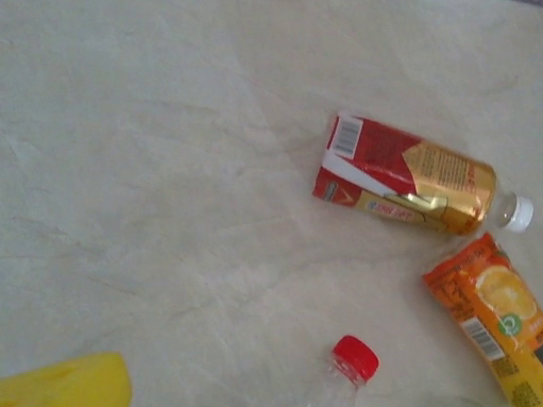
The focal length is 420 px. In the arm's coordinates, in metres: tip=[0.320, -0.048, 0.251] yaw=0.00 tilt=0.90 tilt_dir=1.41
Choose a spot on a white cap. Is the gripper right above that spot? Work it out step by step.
White cap: pixel (523, 215)
Going straight down, the gripper lands at: (270, 396)
Offset right in the image ≈ 0.193 m
Offset up in the image ≈ 0.136 m
Image right, in the arm's axes = (cos(yaw), sin(yaw)) = (cos(0.00), sin(0.00)) = (1.000, 0.000)
Image up, in the arm's axes = (-sin(yaw), cos(yaw)) = (0.000, 1.000)
Move = offset right × image right + offset up × image up = 0.193 × (1.000, 0.000) + 0.136 × (0.000, 1.000) = (0.193, 0.136) m
New position = tip + move = (0.320, -0.048) + (0.193, 0.136) = (0.513, 0.088) m
Length of the move = √(0.193² + 0.136²) = 0.236 m
Lined up (within 0.02 m)? 0.236 ≥ 0.02, so no
